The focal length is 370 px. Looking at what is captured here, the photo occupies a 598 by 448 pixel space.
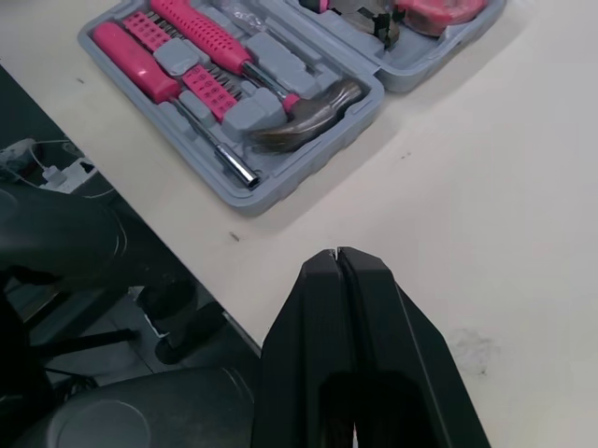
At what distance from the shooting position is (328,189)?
224 mm

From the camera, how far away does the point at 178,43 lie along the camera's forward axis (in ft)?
0.841

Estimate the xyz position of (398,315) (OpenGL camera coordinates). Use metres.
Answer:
(0.018, -0.016, -0.068)

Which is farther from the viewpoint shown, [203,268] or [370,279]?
[203,268]

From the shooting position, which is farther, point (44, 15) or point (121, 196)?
point (44, 15)

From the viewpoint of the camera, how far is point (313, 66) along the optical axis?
24.7 centimetres

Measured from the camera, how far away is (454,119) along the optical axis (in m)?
0.237

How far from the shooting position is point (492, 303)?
0.190 m

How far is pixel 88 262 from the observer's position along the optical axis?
0.379 m

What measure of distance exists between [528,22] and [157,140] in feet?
0.911

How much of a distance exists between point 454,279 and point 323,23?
7.55 inches

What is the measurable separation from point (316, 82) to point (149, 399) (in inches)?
9.78

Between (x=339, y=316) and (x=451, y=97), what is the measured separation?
224mm

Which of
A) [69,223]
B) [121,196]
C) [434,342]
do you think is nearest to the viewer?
[434,342]

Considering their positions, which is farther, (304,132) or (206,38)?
(206,38)

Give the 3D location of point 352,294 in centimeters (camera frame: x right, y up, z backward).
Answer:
(1.0, -1.4, -7.5)

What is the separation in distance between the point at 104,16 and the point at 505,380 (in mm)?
352

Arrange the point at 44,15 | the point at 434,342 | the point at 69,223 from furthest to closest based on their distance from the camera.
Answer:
1. the point at 69,223
2. the point at 44,15
3. the point at 434,342

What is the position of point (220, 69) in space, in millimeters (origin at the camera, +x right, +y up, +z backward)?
(-56, 109, -256)

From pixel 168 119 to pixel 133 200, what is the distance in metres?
0.056

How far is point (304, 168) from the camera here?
21.5 centimetres

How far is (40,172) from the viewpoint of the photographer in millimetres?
1113

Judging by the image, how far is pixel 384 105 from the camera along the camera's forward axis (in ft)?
0.806
